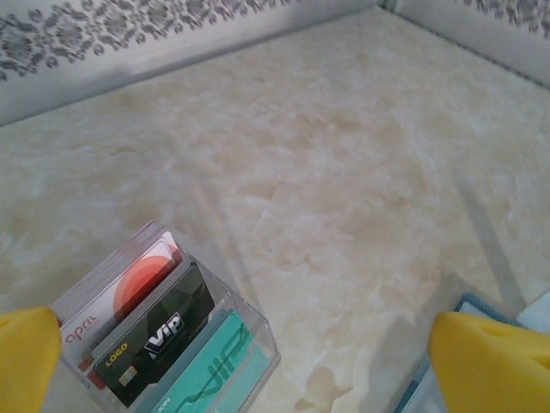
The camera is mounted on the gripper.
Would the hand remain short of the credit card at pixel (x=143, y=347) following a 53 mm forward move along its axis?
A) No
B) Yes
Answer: B
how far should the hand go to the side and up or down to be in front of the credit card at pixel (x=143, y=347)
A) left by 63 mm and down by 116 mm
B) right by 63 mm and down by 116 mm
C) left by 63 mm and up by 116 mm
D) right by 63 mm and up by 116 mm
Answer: A
